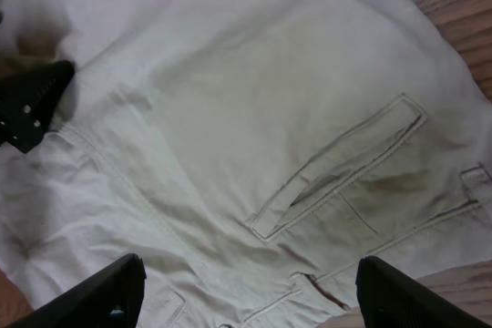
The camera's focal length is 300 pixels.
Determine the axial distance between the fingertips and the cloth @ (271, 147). About 5.8 inches
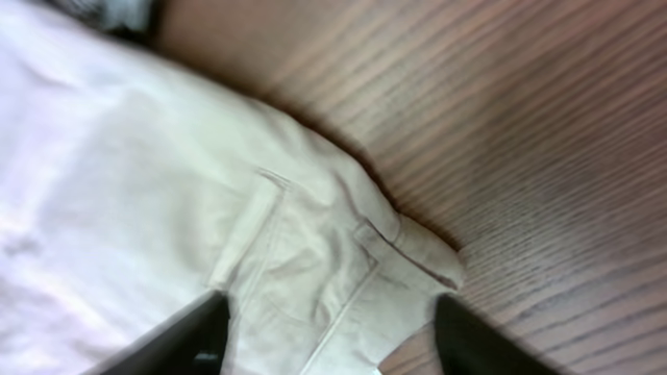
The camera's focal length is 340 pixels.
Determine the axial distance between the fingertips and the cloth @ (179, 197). About 4.2 inches
